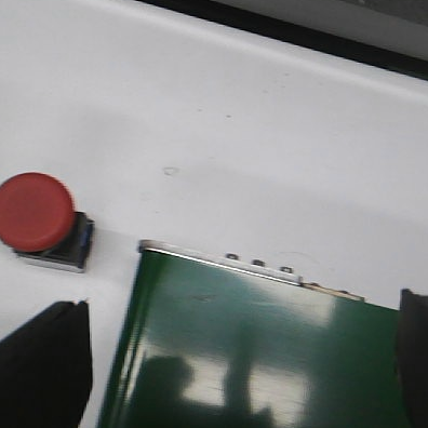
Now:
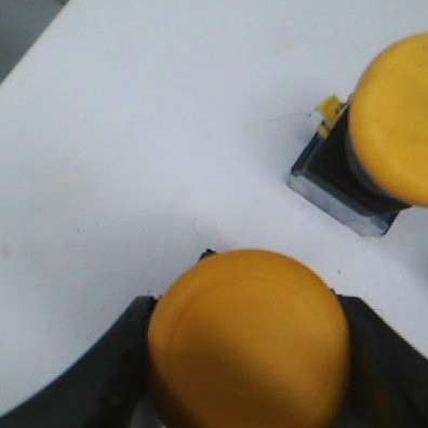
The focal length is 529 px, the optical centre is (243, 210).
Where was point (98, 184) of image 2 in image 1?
out of view
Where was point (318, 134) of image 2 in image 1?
out of view
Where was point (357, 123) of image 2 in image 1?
out of view
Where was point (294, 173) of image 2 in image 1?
out of view
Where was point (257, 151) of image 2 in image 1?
out of view
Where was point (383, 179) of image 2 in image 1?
out of view
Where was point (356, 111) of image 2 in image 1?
out of view
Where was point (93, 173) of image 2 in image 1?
out of view
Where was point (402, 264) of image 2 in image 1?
out of view
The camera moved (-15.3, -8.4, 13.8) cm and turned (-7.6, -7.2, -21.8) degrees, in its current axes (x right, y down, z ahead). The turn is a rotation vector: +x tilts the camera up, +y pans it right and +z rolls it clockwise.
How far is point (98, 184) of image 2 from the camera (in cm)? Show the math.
In image 1: out of view, so can't triangulate
Estimated depth ≈ 18.0 cm
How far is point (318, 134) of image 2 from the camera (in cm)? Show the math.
In image 1: out of view, so can't triangulate
Estimated depth ≈ 16.0 cm
